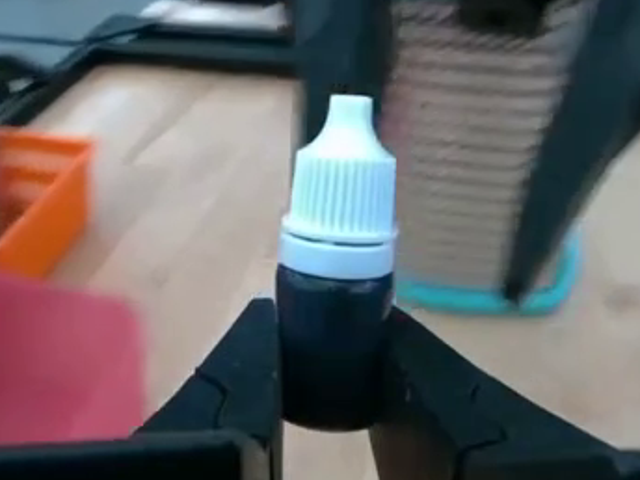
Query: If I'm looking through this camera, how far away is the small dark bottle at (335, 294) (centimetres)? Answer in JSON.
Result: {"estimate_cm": 8.3}
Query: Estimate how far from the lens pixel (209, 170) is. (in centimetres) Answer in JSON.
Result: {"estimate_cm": 45.1}
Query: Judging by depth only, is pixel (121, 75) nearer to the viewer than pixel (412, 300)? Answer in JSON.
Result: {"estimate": false}
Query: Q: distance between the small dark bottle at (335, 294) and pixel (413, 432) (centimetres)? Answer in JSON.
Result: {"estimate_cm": 2.0}
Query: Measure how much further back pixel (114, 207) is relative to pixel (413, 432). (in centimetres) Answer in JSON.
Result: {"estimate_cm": 34.4}
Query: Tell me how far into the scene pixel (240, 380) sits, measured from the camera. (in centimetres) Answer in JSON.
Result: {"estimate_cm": 7.4}
